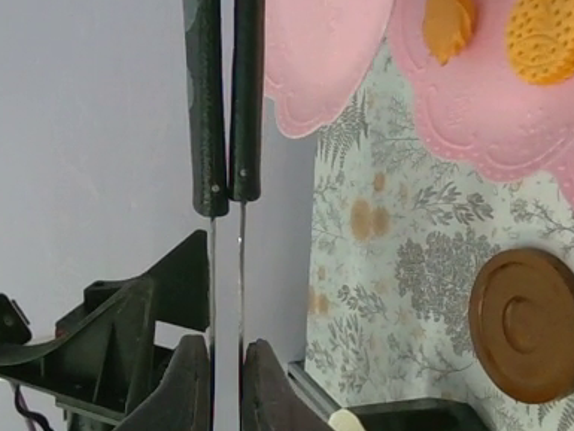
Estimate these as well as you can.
Could you estimate how far pixel (14, 219) is from the camera, in cm? Reply in plain English. Answer: In this image, the depth of pixel (14, 219) is roughly 71.0 cm.
Give me the depth of pixel (295, 255). Use cm. Reply in plain English. Answer: The depth at pixel (295, 255) is 84.2 cm.
depth of pixel (348, 9)
Use cm. Reply in plain English. Answer: The range from the camera to pixel (348, 9) is 26.7 cm.
how far away is pixel (172, 430) from the camera in this shot
Use cm. Reply in plain English. Answer: From the look of it, pixel (172, 430) is 8.4 cm from the camera.
What's the 3D distance pixel (172, 430) to pixel (295, 255), in cm? Reply in plain English. Answer: distance from pixel (172, 430) to pixel (295, 255) is roughly 75.9 cm
How far away from the viewer does pixel (287, 67) sit, in cm? Reply in plain English. Answer: The distance from the camera to pixel (287, 67) is 31.9 cm.
Is the distance from the camera to pixel (102, 266) smaller than the distance from the camera to pixel (69, 373)? Answer: No
Estimate, in the real 3D scene, the distance from pixel (348, 9) to pixel (69, 373). Use cm. Reply in plain English. Answer: From pixel (348, 9) to pixel (69, 373) it is 25.6 cm.
